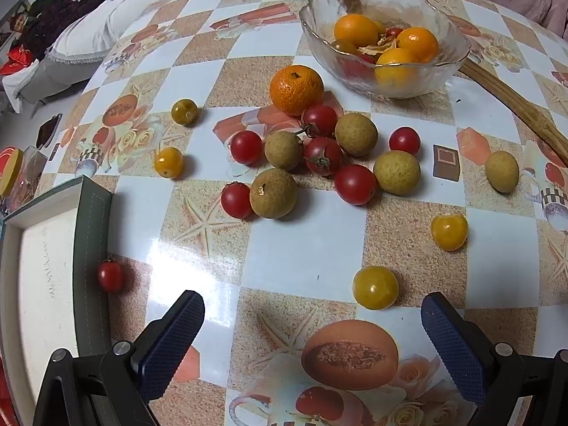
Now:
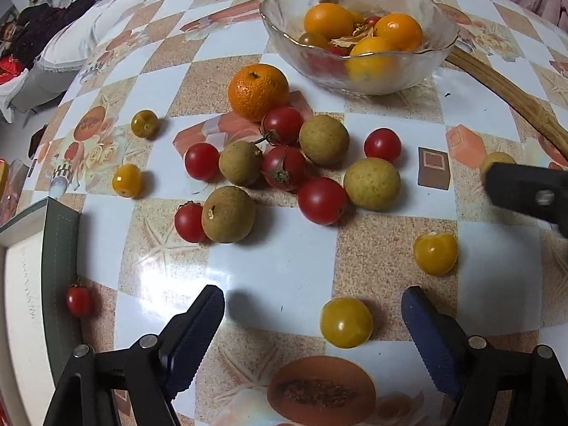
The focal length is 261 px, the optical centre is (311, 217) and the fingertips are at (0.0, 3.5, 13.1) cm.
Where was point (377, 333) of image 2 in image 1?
[400, 300]
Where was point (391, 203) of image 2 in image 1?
[412, 189]
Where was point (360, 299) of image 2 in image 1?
[387, 268]
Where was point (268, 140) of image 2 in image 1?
[307, 132]
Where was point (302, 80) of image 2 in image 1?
[333, 81]
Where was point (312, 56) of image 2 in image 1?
[348, 62]
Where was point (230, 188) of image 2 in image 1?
[277, 170]
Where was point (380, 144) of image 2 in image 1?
[403, 140]
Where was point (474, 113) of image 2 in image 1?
[481, 117]
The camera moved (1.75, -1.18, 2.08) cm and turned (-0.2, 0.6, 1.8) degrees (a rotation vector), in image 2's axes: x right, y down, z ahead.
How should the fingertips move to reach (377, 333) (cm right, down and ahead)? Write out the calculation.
Same point in image 1: (400, 300)
Lens distortion: too large to triangulate
Depth ≈ 11.3 cm
Right of the camera ≈ 3.1 cm
Down from the camera ≈ 5.5 cm
Offset = (right, down, depth) − fingertips = (3.1, 5.5, 11.3) − (0.0, 3.5, 13.1) = (3.1, 2.0, -1.8) cm
Is that point where the fingertips would close? maybe
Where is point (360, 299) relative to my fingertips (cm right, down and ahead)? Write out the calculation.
Same point in image 1: (387, 268)
Lens distortion: small
Without the rotation = (387, 268) rotated by (0.2, -0.6, -1.8) degrees = (386, 265)
Parallax in y = 265 − 299 = -34 px
Pixels from centre = 265 − 217 = 48 px
Depth = (focal length × move down − pixels from centre × move ahead) ÷ parallax = (261 × (-1.18) − 48 × 2.08) ÷ (-34) = (-307.98 − 99.84) ÷ (-34) = -407.82 ÷ (-34) = 12.0 cm
Right of the camera ≈ 2.4 cm
Down from the camera ≈ 4.0 cm
Offset = (right, down, depth) − fingertips = (2.4, 4.0, 12.0) − (0.0, 3.5, 13.1) = (2.4, 0.5, -1.1) cm
Is that point where the fingertips would close? maybe
